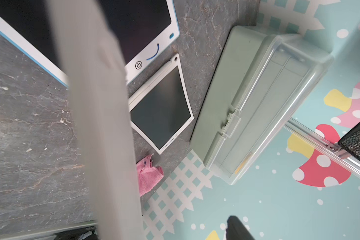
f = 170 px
**In this picture, the pink cloth at x=148, y=174 is left of the gripper or right?
Options: right | left**
left

**Robot, how far forward along the gripper's pointing direction is the pink cloth at x=148, y=174 from your fingertips?
Options: 0.315 metres | 0.188 metres**
0.315 metres

